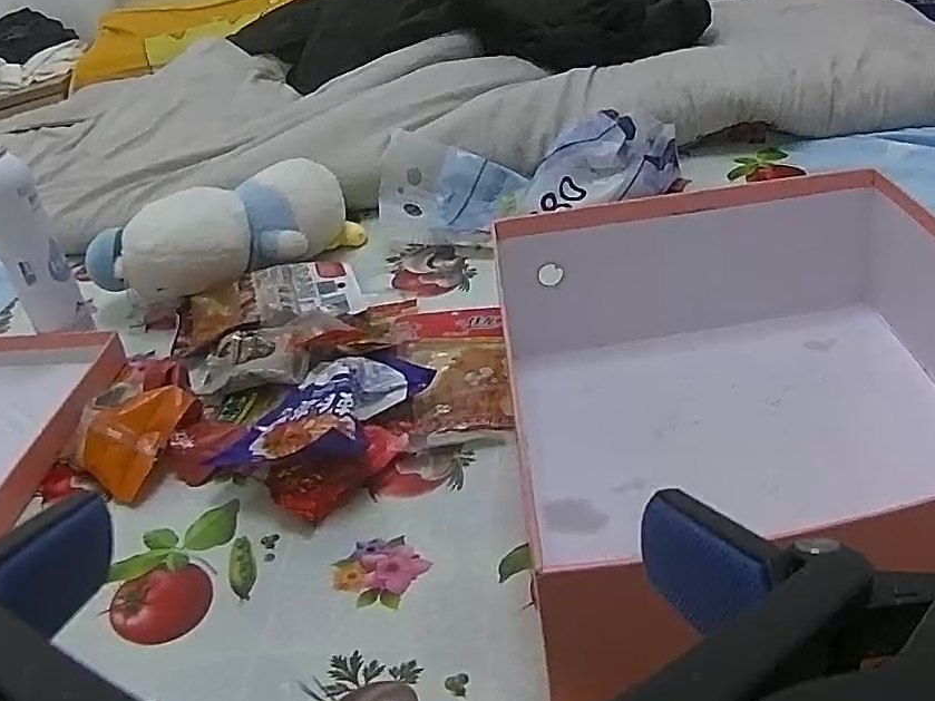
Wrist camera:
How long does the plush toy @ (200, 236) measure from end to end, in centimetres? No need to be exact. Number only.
28

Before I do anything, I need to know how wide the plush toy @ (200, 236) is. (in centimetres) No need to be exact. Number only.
10

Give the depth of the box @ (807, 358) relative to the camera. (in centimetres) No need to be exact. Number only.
56

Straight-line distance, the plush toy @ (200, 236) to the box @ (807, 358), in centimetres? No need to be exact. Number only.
54

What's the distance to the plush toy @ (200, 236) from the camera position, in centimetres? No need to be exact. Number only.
77

